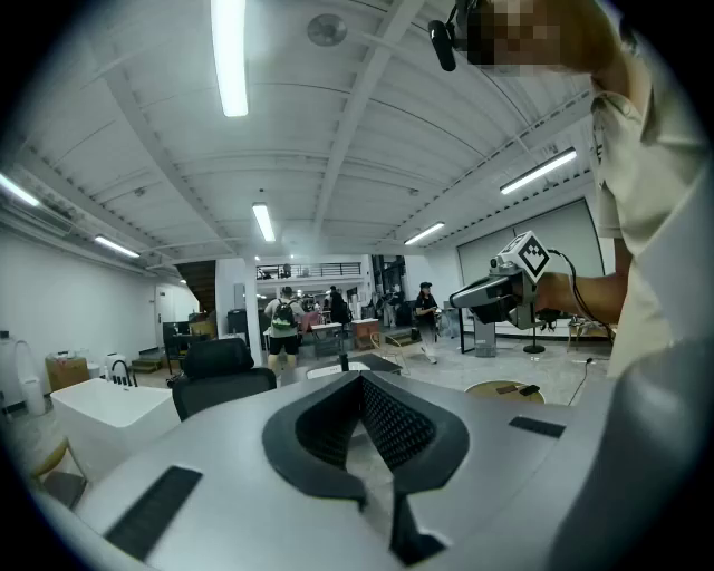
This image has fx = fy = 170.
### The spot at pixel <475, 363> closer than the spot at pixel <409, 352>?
Yes

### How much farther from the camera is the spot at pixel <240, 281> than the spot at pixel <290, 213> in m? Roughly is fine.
2.0

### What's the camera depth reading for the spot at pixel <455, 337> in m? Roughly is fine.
4.1

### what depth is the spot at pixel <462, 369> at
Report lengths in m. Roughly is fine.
2.3

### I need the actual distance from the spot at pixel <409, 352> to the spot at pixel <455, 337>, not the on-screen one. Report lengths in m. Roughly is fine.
1.5

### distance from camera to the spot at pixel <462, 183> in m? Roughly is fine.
2.1

